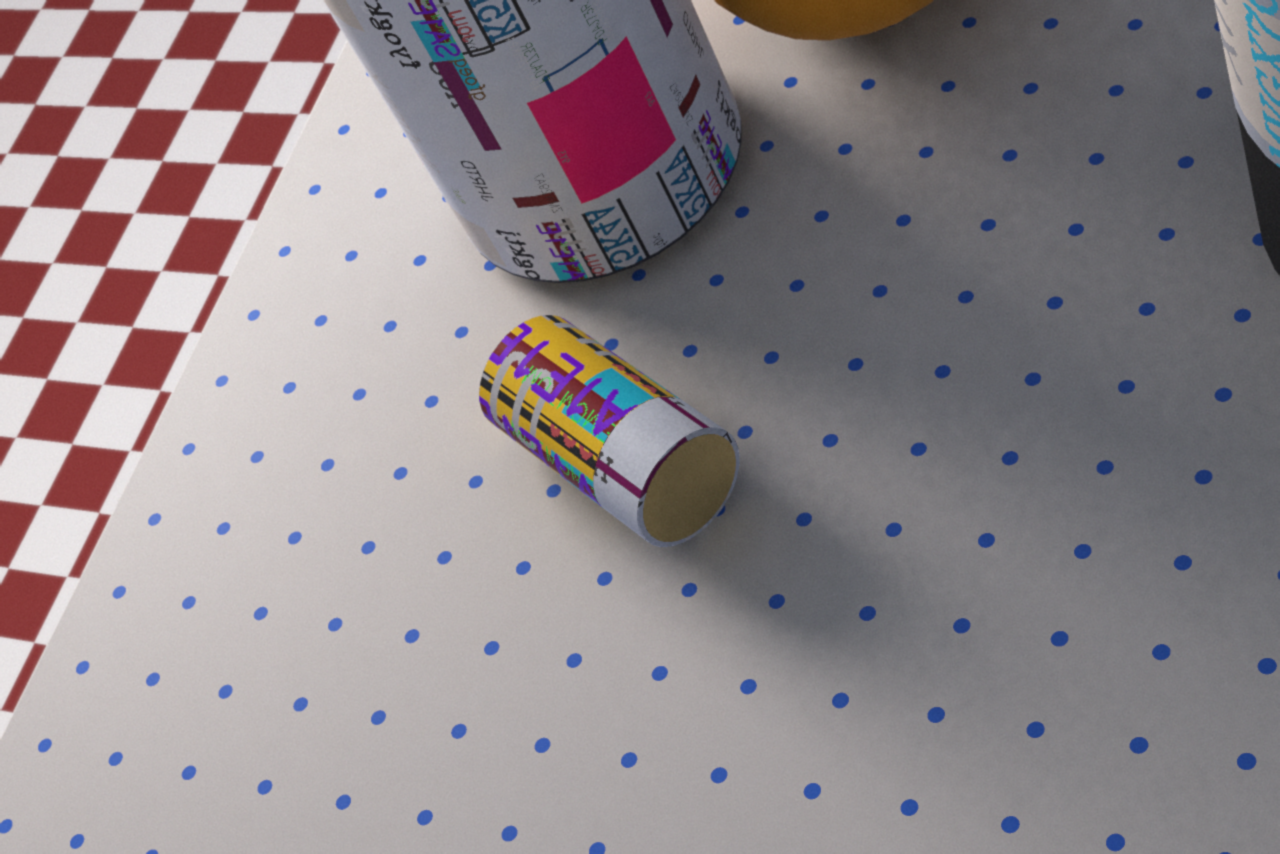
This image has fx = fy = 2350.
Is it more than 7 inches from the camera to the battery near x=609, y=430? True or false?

true

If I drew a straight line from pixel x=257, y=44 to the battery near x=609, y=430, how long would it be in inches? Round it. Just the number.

51

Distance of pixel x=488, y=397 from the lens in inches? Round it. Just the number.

18

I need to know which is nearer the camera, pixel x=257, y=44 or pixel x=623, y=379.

pixel x=623, y=379

